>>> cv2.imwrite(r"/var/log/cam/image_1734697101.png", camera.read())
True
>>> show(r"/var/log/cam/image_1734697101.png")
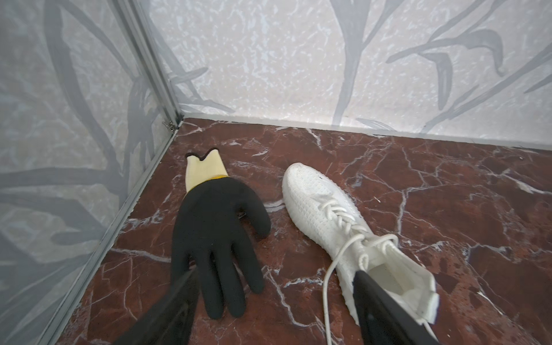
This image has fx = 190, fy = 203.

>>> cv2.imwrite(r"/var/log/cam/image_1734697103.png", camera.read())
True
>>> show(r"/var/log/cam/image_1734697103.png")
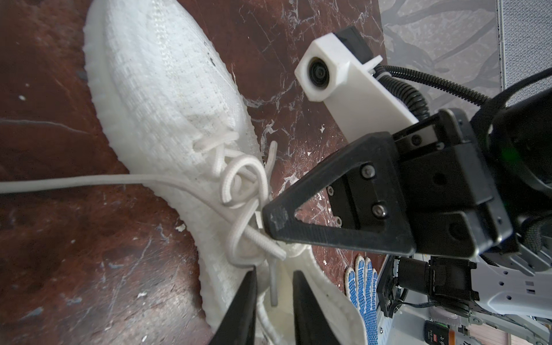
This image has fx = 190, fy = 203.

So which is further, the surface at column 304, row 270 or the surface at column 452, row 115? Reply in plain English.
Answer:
The surface at column 304, row 270 is the more distant one.
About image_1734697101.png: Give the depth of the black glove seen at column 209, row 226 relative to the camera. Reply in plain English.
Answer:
I'd estimate 25.8 cm.
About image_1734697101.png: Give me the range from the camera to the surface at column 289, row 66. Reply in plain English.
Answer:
Roughly 38.2 cm from the viewpoint.
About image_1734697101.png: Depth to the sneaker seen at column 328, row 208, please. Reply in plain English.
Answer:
Roughly 26.0 cm from the viewpoint.
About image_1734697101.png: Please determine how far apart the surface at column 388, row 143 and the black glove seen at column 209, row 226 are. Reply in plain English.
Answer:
Estimated: 38.1 cm.
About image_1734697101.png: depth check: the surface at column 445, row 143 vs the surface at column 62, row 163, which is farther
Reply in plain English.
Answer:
The surface at column 445, row 143 lies farther out.
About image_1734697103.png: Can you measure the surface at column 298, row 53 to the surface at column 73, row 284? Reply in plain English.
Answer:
Somewhere around 28.3 cm.
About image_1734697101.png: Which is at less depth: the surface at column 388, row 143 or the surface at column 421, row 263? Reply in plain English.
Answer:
Closer: the surface at column 421, row 263
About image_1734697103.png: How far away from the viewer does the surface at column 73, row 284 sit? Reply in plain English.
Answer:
I'd say 10.2 cm.
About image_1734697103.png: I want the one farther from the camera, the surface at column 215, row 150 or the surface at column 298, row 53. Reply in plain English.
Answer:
The surface at column 298, row 53 is more distant.
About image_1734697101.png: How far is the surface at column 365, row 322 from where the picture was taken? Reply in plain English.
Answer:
About 8.3 cm.
